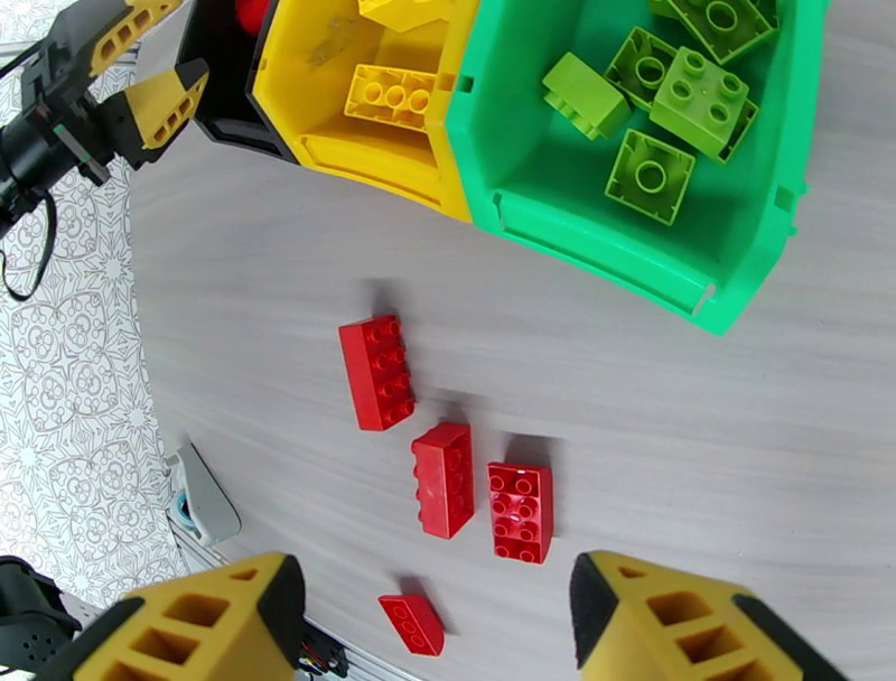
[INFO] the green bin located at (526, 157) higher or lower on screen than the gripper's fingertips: higher
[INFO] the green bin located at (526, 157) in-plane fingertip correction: right 1.4 in, up 2.7 in
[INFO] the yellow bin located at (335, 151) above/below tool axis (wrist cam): up 2.8 in
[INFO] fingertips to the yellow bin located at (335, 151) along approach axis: 7.6 in
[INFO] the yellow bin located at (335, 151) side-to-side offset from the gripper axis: left 2.3 in
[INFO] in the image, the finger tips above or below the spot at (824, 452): below
